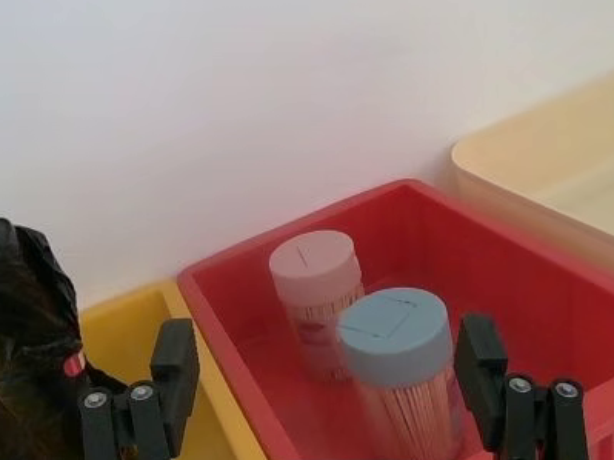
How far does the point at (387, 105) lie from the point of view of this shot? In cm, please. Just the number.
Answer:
43.6
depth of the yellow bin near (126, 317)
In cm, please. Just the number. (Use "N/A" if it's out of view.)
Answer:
37.6
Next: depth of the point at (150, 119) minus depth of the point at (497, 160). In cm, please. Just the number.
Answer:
-13.0
